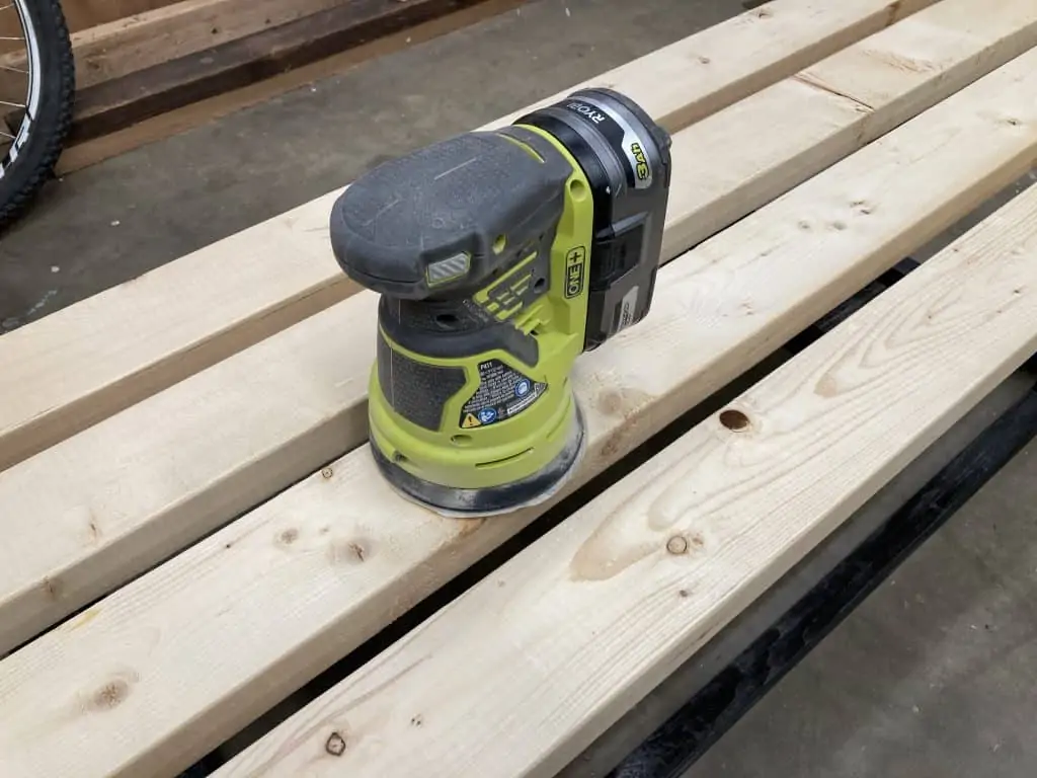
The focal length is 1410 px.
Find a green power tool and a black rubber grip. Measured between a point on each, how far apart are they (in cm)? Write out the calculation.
Green power tool: at (502, 292), depth: about 74.1 cm
Black rubber grip: at (416, 386), depth: about 75.9 cm
Difference in the image plane: about 6.8 cm
Depth difference = 75.9 - 74.1 = 1.8 cm
Distance = sqrt(difference in the image plane^2 + depth difference^2) = sqrt(6.8^2 + 1.8^2) = 7.0 cm
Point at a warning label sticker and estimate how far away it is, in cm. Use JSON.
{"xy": [499, 395], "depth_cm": 76.5}
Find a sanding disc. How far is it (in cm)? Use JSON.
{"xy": [492, 493], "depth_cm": 81.2}
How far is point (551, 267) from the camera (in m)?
0.77
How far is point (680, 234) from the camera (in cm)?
101.3
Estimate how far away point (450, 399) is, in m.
0.76
